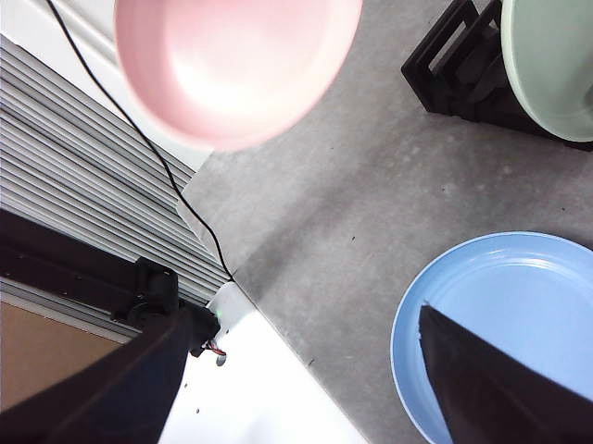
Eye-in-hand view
Prompt: Where would you grab the blue plate at (500, 324), its left or right side, to pull it out toward the nearest side edge of the image?
Response: right

Prompt: After a pan to centre the blue plate at (500, 324) that stops halfway, on which side of centre does the blue plate at (500, 324) remain, right or left?
Response: right

